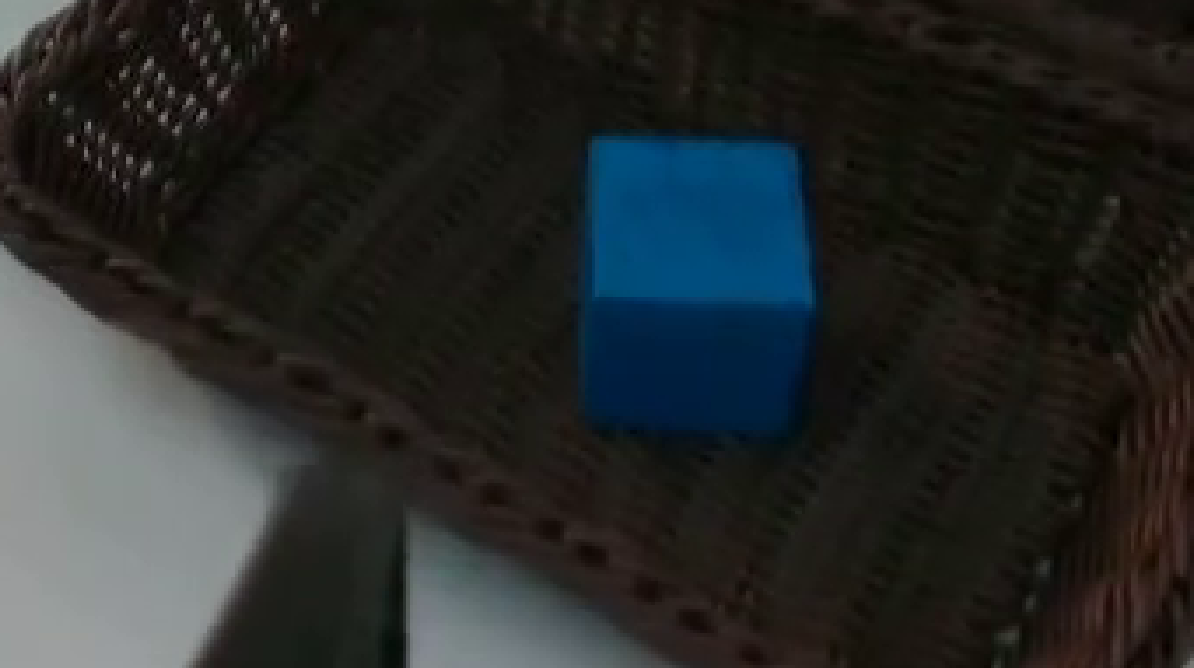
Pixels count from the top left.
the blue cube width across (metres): 0.050
